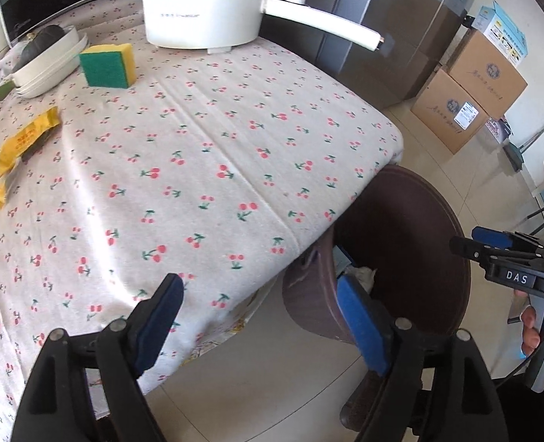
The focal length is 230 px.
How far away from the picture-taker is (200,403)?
35.2 centimetres

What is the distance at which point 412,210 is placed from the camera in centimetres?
34.0

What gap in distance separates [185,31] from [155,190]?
275mm

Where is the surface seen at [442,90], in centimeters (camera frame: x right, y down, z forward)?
(79.1, -58.7, 73.1)

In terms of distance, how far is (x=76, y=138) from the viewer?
0.597 ft

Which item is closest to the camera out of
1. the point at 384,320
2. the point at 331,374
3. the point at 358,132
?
the point at 384,320

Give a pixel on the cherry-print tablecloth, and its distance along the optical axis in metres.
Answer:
(194,147), 0.204 metres

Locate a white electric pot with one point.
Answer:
(204, 10)

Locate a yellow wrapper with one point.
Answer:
(22, 143)

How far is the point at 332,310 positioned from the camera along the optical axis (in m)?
0.209

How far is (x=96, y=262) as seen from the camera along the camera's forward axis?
150 mm

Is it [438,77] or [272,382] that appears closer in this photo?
[272,382]

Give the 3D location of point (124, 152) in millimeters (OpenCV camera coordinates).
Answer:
(-141, -66, 187)

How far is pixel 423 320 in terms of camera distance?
0.300 metres

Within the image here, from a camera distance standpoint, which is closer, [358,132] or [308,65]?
[358,132]

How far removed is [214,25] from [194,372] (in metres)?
0.615

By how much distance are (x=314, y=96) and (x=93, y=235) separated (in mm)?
307

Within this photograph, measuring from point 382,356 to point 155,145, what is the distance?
0.234m

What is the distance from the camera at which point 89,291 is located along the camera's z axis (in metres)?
0.140

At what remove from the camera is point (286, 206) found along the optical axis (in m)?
0.192
